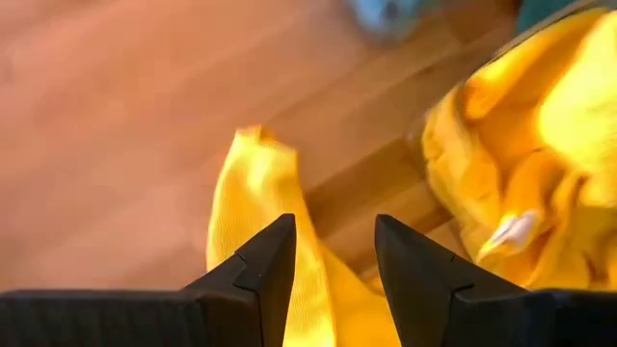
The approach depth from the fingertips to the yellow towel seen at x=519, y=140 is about 83 mm.
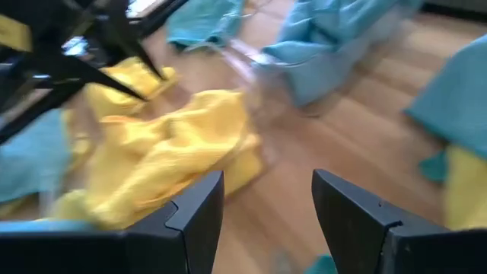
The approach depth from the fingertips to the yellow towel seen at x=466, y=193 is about 77 mm.
